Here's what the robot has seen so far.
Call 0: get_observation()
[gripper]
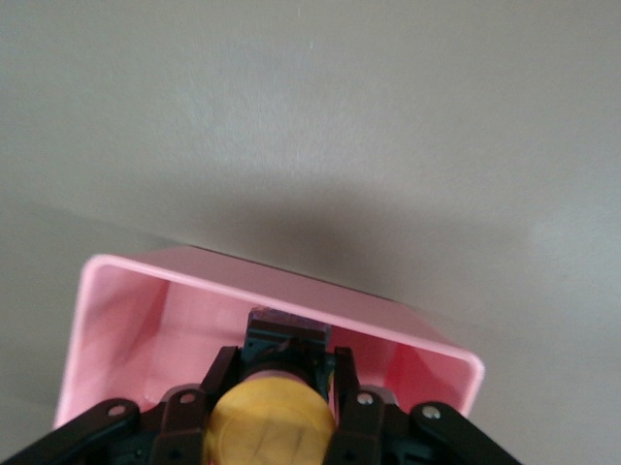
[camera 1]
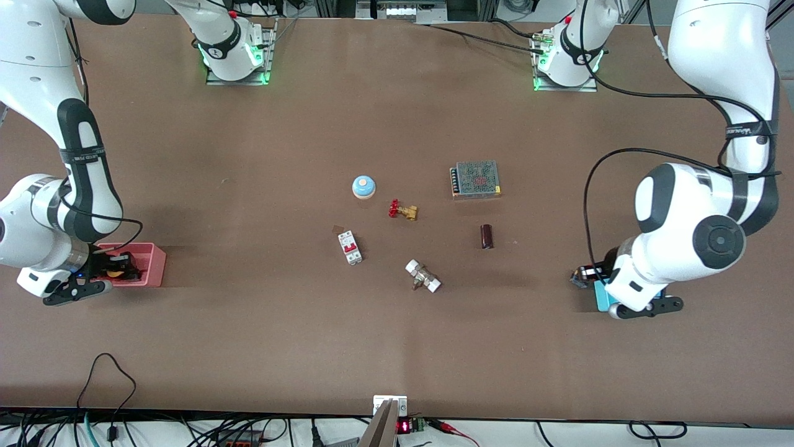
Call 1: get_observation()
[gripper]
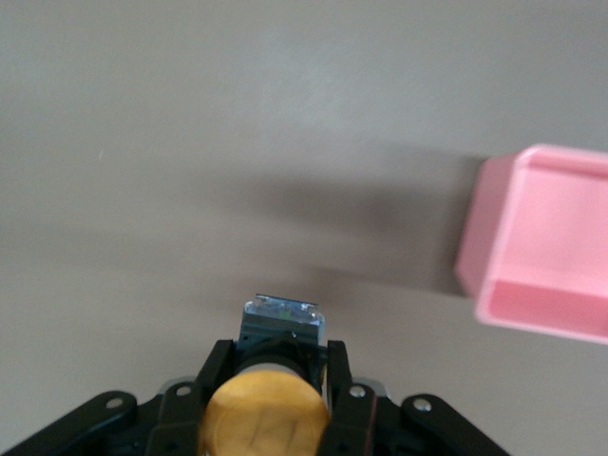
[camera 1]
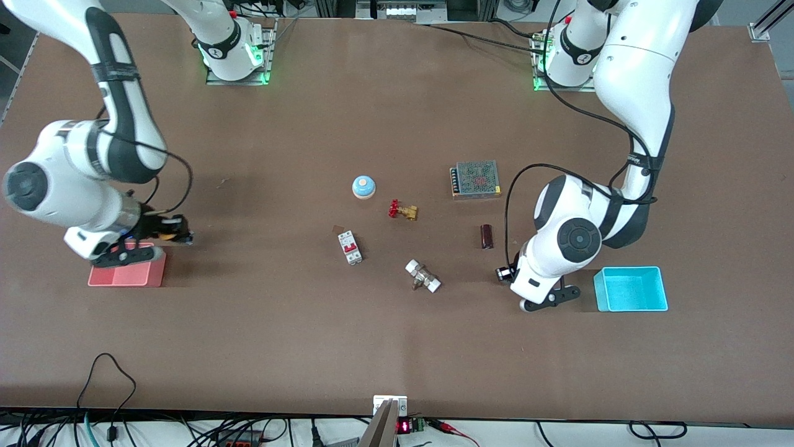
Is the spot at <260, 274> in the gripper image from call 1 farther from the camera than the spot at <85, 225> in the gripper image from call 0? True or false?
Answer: True
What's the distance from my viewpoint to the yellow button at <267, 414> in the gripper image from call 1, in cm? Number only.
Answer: 10.6
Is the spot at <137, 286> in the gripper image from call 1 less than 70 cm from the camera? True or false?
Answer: True
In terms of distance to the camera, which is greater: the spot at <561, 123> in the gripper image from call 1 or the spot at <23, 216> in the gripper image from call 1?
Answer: spot at <23, 216> in the gripper image from call 1
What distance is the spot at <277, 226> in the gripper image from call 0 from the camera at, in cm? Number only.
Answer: 19.7
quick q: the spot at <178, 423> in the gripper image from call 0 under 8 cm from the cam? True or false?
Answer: False
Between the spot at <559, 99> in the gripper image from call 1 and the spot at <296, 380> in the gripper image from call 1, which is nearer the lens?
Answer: spot at <296, 380> in the gripper image from call 1
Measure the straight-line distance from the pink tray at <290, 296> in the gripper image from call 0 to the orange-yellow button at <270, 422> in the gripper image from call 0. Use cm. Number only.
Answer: 4.6
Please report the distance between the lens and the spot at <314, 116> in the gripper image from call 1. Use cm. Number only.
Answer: 27.5
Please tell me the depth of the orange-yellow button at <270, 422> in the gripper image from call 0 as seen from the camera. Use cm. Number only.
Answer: 11.1
